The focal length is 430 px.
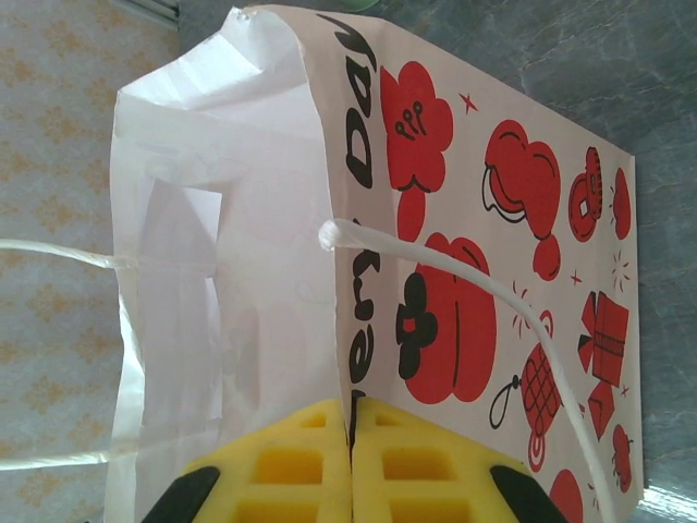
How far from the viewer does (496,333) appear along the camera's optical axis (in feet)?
0.486

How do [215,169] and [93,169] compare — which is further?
[93,169]

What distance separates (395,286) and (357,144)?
39mm

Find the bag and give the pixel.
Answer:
(436, 251)

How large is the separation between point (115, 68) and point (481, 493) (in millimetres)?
891

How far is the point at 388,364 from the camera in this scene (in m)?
0.109

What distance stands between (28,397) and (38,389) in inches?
0.59

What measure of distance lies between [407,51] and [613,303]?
187 mm

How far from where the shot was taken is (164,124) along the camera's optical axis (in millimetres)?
175

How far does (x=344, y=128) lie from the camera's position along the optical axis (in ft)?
0.311

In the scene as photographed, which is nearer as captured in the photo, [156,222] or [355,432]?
[355,432]

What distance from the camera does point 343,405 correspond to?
0.081 m

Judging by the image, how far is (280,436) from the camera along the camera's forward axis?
0.072m

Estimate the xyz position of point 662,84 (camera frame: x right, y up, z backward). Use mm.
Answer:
(192, 107, -261)

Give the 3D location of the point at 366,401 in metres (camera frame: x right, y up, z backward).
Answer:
(0.003, -0.029, -0.086)

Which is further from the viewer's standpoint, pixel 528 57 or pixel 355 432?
pixel 528 57

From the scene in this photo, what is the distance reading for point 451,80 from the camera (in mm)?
137

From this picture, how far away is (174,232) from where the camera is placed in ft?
0.653
